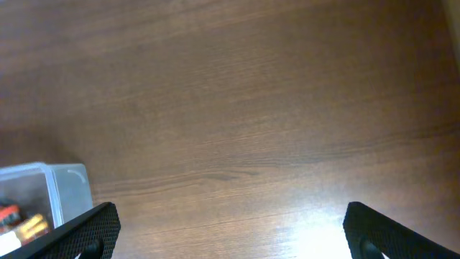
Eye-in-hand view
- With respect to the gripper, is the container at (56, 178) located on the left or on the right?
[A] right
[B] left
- [B]
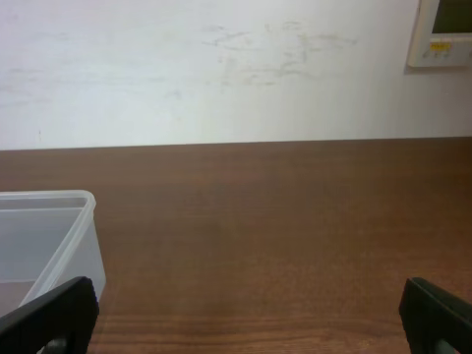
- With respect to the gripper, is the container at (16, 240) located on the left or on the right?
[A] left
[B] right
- [A]
